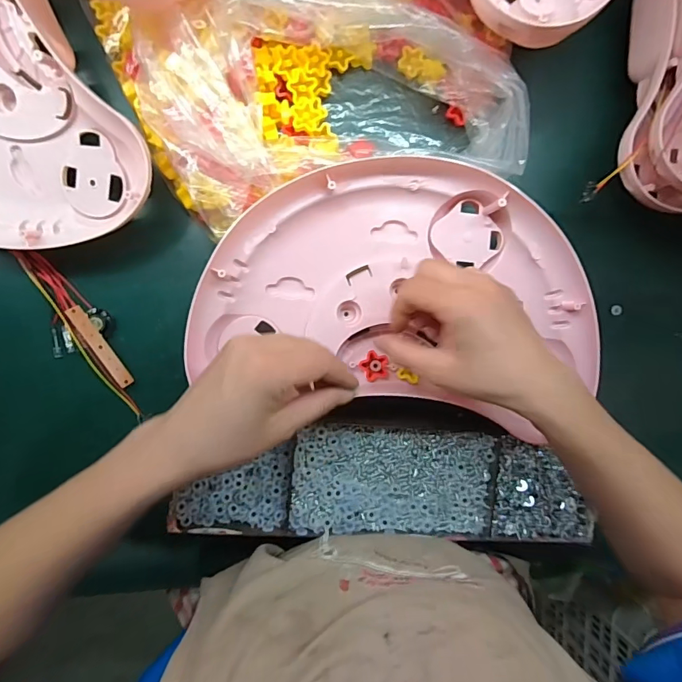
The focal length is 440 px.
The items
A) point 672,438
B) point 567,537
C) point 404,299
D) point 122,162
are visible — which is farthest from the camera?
point 672,438

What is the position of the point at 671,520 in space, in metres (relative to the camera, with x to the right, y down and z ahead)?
(0.231, 0.125, 0.307)

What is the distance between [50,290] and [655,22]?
0.58m

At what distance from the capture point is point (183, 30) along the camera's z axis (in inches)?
12.91

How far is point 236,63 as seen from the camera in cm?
35.4

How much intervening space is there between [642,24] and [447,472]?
0.45m

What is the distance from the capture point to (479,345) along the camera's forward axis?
29.2cm

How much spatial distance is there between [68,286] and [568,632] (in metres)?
1.40

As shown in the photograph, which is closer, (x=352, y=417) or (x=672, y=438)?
(x=352, y=417)

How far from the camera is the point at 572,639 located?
3.762 ft

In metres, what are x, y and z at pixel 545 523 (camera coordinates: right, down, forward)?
(0.192, 0.171, 0.414)

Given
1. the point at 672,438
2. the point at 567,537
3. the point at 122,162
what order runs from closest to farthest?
the point at 122,162 → the point at 567,537 → the point at 672,438

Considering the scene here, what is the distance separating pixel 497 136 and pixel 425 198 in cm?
9.0

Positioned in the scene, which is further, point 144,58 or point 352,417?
point 352,417

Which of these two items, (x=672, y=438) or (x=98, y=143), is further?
(x=672, y=438)

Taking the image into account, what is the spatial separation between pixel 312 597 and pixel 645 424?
0.47 meters

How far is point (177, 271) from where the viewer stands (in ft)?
1.48

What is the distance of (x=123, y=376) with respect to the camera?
15.42 inches

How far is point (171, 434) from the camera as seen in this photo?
0.27 metres

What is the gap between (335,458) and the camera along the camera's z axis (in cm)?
38.8

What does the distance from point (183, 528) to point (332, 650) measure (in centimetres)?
19.3

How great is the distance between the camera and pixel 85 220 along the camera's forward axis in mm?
366

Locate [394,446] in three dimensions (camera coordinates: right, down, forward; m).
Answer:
(0.048, 0.095, 0.394)
